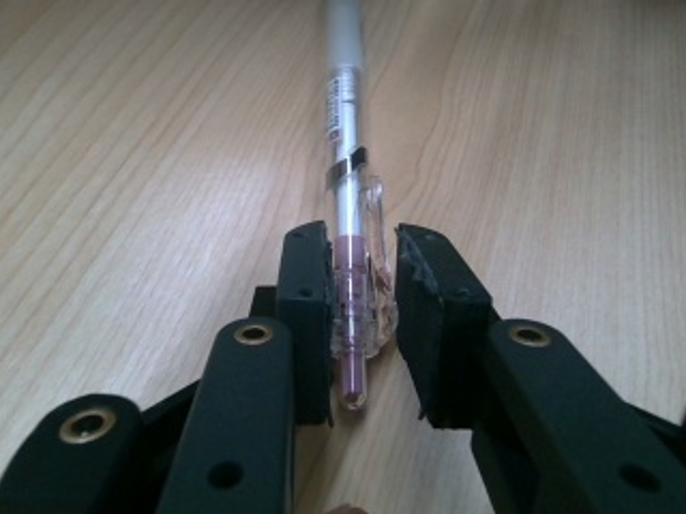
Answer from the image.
The distance between the lens and point column 224, row 311 is 10.6 cm.
Point column 549, row 446 appears at a camera distance of 5.2 cm.
A straight line from point column 680, row 480 to point column 476, row 243 would be 8.5 cm long.
Point column 196, row 294 is at a depth of 10.6 cm.
In this image, the depth of point column 494, row 43 is roughly 17.3 cm.
